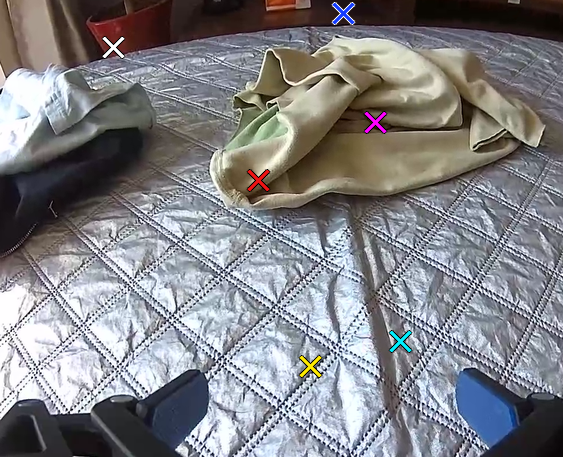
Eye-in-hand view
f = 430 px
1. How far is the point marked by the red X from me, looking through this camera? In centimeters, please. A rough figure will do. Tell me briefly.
The depth is 34 cm.
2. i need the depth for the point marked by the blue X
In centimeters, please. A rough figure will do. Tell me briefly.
Depth: 111 cm.
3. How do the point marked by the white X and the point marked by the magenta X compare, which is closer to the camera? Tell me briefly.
Pretty sure it's the point marked by the magenta X.
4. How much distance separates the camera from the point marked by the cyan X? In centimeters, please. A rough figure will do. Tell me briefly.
Around 26 cm.
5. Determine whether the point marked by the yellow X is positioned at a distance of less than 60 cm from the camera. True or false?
true
